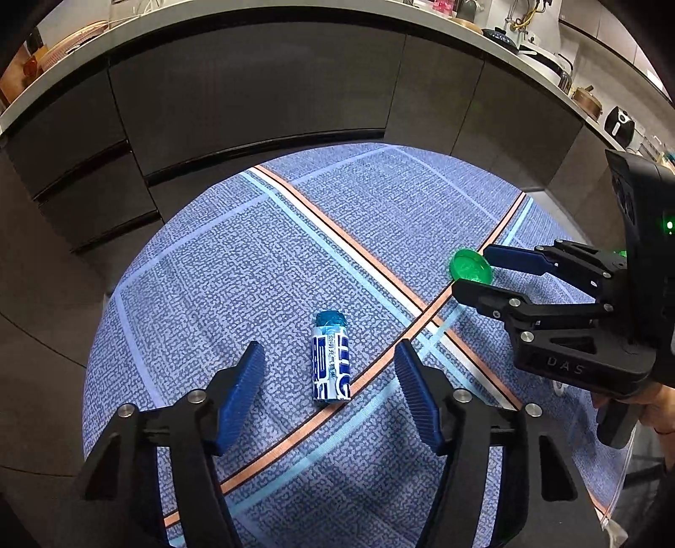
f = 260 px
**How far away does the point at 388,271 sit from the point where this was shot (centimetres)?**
Somewhere near 17.4 centimetres.

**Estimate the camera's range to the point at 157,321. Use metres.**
0.138 metres, roughly.

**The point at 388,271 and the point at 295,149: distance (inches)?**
I get 22.4 inches.

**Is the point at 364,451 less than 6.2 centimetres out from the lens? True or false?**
false

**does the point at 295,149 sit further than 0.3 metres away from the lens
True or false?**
true

